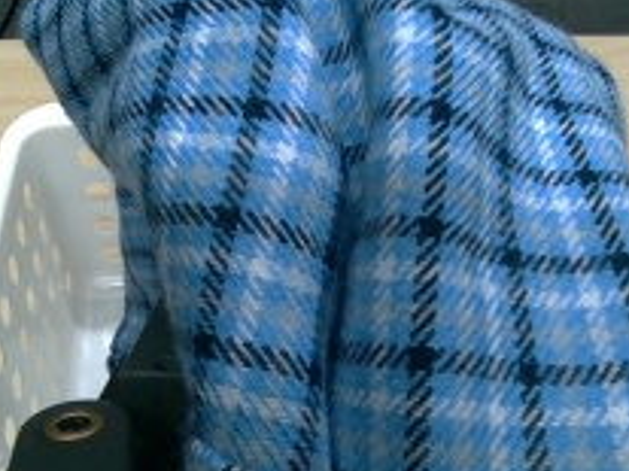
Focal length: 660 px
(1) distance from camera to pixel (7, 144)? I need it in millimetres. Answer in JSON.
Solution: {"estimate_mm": 196}
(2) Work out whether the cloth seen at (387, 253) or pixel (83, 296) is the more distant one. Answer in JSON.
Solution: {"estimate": "pixel (83, 296)"}
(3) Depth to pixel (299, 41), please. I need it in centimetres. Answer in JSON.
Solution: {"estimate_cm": 6.4}
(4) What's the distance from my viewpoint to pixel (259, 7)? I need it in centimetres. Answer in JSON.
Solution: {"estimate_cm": 6.5}
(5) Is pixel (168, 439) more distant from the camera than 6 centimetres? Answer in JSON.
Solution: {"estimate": true}
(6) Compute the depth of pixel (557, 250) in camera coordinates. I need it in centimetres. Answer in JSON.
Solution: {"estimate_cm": 6.1}
